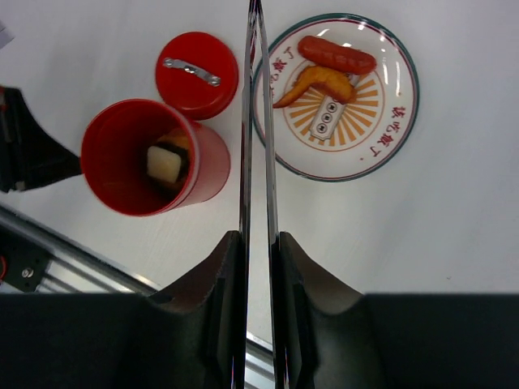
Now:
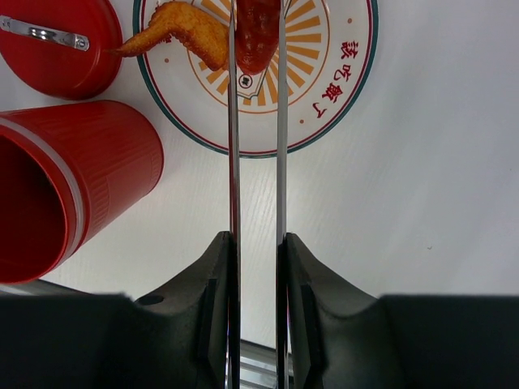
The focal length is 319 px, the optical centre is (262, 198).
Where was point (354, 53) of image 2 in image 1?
[402, 114]
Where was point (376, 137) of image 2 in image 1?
[412, 178]
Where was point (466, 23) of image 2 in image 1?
[480, 108]
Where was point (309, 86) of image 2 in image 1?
[368, 134]
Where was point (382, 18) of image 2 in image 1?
[422, 97]
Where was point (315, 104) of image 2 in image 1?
[372, 147]
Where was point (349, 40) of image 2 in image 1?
[399, 106]
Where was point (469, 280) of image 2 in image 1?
hidden
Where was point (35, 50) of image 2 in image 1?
[179, 78]
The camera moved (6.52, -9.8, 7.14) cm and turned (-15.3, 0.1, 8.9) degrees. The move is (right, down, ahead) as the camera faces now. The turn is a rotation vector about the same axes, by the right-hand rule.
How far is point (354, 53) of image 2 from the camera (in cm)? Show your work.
In image 1: (402, 114)
Lens distortion: small
Corrected for the turn = (402, 114) rotated by (15.3, -0.1, -8.9) degrees = (395, -11)
Parallax in y = -11 - 53 = -64 px
Pixels from centre = -11 - 198 = -209 px
Depth = (focal length * move down - pixels from centre * move ahead) / parallax = (319 * (-9.8) - (-209) * 7.14) / (-64) = (-3126.2 - (-1492.26)) / (-64) = -1633.94 / (-64) = 25.5 cm
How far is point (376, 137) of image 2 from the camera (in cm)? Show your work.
In image 1: (412, 178)
Lens distortion: small
Corrected for the turn = (412, 178) rotated by (15.3, -0.1, -8.9) degrees = (409, 64)
Parallax in y = 64 - 137 = -73 px
Pixels from centre = 64 - 198 = -134 px
Depth = (focal length * move down - pixels from centre * move ahead) / parallax = (319 * (-9.8) - (-134) * 7.14) / (-73) = (-3126.2 - (-956.76)) / (-73) = -2169.44 / (-73) = 29.7 cm
